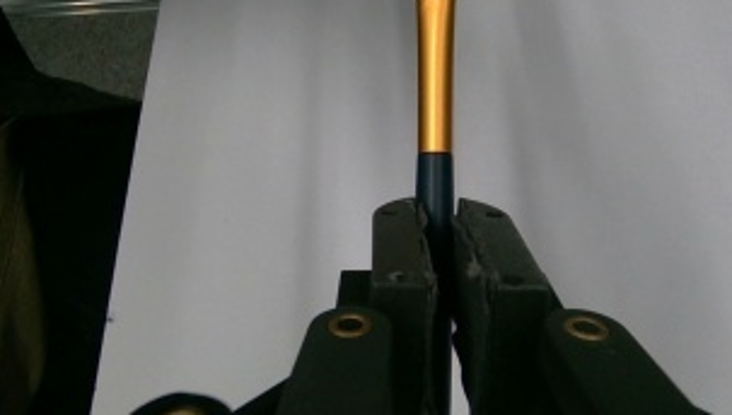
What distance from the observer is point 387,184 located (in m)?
0.225

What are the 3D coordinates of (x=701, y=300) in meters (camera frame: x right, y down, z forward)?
(0.126, 0.035, 0.192)

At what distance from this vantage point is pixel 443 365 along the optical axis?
87 mm

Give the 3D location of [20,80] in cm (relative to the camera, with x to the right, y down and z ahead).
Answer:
(-25.7, -9.4, 39.5)

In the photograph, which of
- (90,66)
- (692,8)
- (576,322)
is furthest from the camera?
(90,66)

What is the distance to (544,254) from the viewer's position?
205 millimetres

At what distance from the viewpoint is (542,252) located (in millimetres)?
206

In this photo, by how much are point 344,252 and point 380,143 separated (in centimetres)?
5.4

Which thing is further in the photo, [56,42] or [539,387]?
[56,42]

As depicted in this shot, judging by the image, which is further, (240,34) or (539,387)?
(240,34)

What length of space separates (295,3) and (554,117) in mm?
146

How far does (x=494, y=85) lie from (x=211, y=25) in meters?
0.149

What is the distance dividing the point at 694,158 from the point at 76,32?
1.334 metres

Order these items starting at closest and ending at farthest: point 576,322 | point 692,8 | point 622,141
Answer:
point 576,322, point 622,141, point 692,8

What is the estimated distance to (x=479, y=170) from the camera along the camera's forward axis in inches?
8.83

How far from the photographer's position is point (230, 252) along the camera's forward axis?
0.217 metres

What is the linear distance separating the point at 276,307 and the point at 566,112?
0.152 m

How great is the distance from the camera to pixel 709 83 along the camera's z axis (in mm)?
235

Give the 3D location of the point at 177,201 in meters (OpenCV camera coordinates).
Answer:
(-0.081, -0.003, 0.230)

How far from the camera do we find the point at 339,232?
0.217 metres

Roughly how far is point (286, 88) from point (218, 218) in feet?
0.237

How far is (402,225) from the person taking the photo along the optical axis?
0.291 feet
